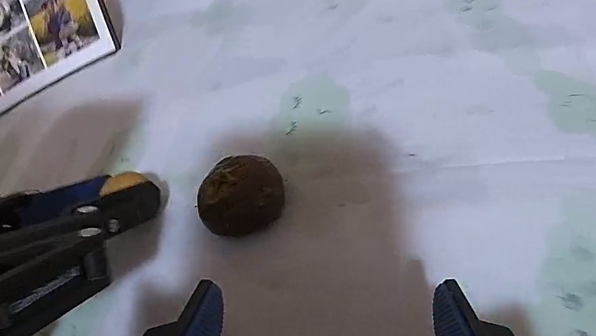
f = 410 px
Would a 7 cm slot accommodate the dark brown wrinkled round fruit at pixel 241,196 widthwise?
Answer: yep
